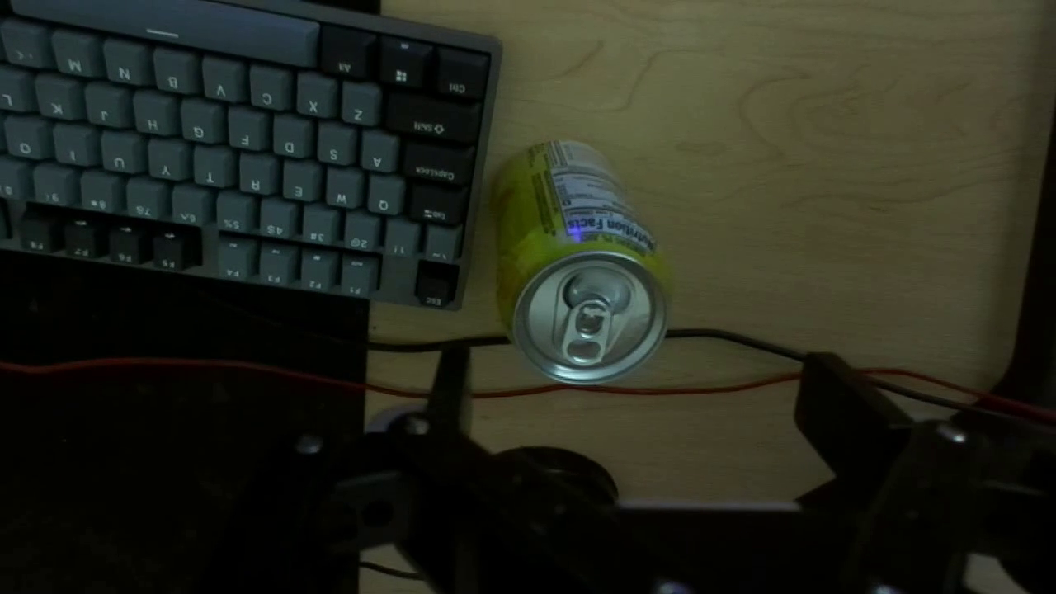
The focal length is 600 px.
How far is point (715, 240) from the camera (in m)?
0.336
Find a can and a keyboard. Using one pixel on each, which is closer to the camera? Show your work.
Can: at (584, 291), depth ≈ 21.5 cm
Keyboard: at (243, 139), depth ≈ 27.2 cm
Compare the depths: 21.5 < 27.2
Answer: can
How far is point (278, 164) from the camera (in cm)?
28.2
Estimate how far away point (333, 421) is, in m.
0.386
